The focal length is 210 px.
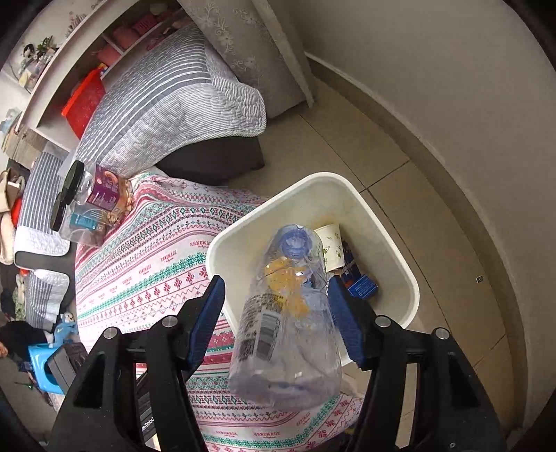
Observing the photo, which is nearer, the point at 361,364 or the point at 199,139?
the point at 361,364

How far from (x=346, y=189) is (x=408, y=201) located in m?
0.323

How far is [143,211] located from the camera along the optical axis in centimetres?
35.1

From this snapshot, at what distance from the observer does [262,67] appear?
44.5 cm

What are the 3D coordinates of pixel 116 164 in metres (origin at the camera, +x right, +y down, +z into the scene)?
(-0.364, -0.141, 0.367)

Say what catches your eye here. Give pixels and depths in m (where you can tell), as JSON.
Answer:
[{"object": "grey striped quilt", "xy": [166, 111], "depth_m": 0.316}, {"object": "yellow wrapper", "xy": [284, 277]}, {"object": "bottle", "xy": [288, 333]}]

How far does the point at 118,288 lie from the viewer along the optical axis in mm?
358

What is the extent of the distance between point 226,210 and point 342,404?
0.426 m

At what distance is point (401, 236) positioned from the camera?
1.497ft

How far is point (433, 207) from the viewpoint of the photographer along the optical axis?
443 millimetres

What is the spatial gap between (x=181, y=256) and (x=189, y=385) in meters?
0.217

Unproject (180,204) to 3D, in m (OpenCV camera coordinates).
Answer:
(-0.174, -0.040, 0.353)

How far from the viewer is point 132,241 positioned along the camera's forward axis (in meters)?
0.356

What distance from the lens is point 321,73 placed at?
613 mm

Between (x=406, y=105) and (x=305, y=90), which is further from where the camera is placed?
(x=305, y=90)

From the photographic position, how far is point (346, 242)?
0.415m

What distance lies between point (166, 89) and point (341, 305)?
42.9cm

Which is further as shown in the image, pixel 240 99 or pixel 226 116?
pixel 240 99
